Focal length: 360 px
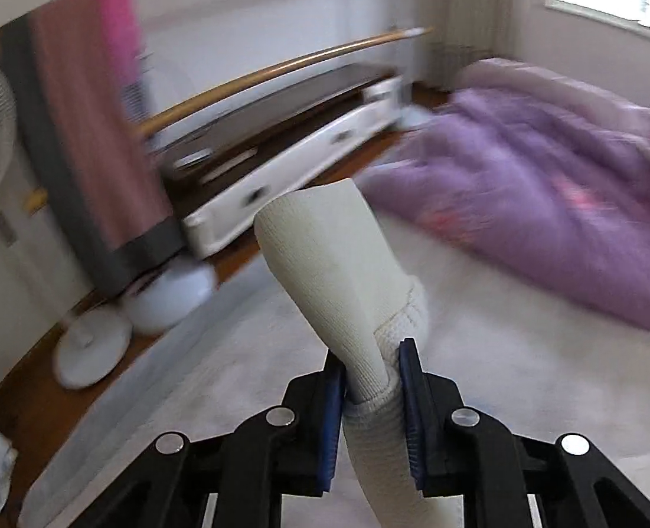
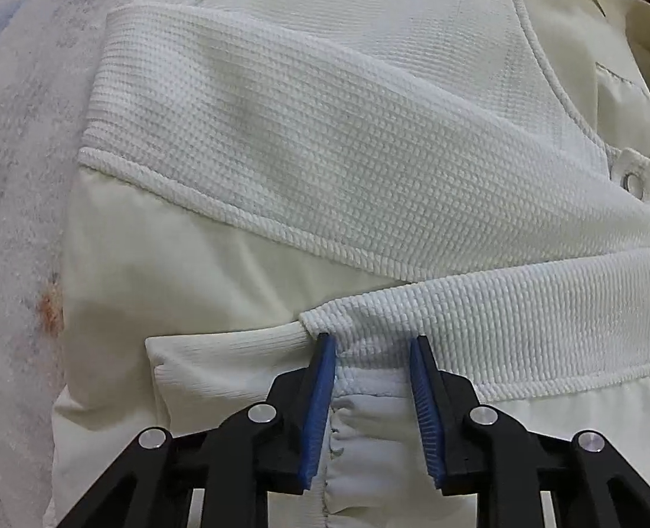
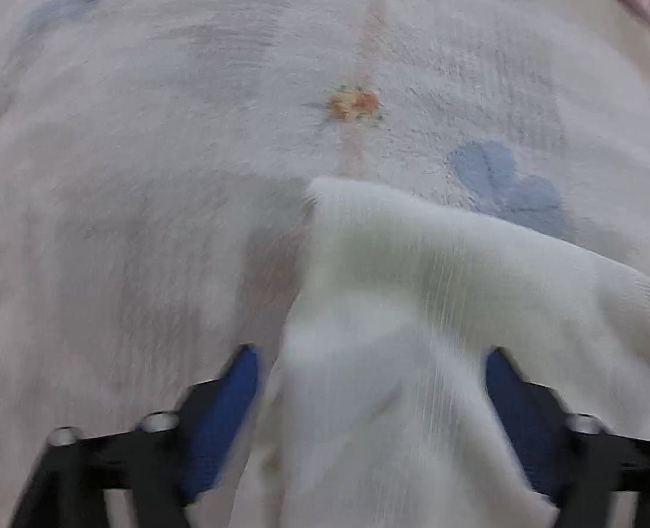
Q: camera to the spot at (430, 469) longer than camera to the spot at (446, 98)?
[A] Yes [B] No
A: [B] No
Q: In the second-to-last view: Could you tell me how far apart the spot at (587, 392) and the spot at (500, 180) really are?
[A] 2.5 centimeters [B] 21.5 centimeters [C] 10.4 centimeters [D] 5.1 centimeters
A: [C] 10.4 centimeters
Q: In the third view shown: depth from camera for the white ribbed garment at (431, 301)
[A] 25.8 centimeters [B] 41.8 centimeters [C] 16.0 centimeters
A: [C] 16.0 centimeters
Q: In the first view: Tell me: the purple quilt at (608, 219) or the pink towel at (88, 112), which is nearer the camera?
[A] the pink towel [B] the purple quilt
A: [B] the purple quilt
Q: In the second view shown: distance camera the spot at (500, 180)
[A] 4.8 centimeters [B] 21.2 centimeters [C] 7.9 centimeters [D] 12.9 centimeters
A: [D] 12.9 centimeters
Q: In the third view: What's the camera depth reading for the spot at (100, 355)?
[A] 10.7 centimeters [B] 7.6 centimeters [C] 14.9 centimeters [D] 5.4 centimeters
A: [C] 14.9 centimeters
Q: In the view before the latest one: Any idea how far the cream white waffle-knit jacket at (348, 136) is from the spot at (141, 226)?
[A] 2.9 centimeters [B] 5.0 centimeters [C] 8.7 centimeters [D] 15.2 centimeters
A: [C] 8.7 centimeters
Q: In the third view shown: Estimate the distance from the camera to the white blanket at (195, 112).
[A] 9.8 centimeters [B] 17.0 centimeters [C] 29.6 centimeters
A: [B] 17.0 centimeters
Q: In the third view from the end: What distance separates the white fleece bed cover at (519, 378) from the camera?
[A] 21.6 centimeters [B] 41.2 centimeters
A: [B] 41.2 centimeters
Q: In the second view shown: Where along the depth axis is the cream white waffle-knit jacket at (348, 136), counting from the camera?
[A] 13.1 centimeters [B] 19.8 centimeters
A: [A] 13.1 centimeters
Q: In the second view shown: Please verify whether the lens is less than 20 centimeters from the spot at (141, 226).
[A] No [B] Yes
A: [B] Yes
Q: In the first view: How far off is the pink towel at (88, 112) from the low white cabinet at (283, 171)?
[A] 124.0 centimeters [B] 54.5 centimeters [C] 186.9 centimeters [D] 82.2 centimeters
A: [D] 82.2 centimeters
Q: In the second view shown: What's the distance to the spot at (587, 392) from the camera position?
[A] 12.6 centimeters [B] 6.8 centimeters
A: [A] 12.6 centimeters
